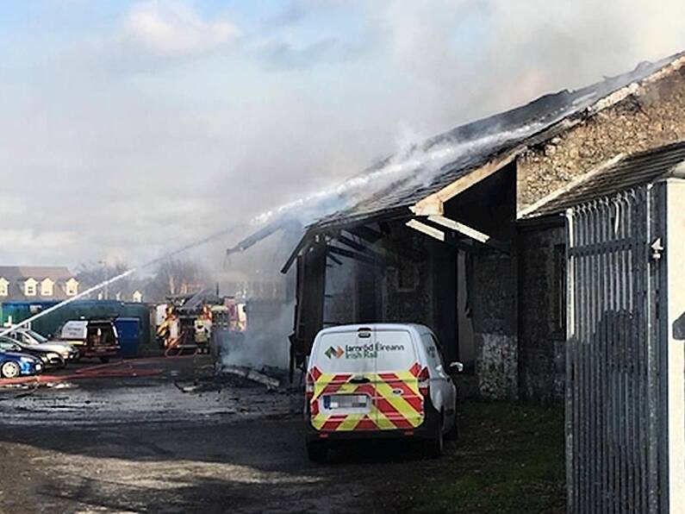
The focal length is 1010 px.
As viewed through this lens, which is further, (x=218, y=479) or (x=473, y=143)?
(x=473, y=143)

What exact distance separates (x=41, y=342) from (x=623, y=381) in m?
33.5

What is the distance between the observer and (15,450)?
577 inches

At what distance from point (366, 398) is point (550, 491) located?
3.15m

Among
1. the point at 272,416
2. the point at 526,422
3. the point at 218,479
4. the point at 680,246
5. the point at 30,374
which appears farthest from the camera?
the point at 30,374

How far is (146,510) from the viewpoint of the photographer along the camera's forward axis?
33.0 ft

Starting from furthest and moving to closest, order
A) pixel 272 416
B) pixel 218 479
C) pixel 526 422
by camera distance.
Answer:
pixel 272 416 → pixel 526 422 → pixel 218 479

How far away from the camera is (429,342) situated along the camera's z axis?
13.6 m

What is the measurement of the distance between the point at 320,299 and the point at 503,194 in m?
6.02

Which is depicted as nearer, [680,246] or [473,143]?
[680,246]

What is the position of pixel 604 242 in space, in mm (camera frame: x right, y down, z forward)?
(1781, -97, 6875)

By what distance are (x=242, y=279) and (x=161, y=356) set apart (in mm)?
12313

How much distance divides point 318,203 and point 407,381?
14860 millimetres

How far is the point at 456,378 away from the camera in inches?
758

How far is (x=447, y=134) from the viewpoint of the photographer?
94.5 ft

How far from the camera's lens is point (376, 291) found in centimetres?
2430

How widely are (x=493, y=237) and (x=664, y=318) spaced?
11.5 meters

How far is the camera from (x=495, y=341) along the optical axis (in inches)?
702

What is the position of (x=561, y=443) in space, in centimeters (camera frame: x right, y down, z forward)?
(279, 238, 1288)

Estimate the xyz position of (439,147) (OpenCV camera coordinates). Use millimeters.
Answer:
(2661, -3029, 27875)

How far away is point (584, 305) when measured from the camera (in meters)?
7.20

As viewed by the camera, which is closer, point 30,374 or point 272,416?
point 272,416

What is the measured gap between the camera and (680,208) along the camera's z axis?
6.10m
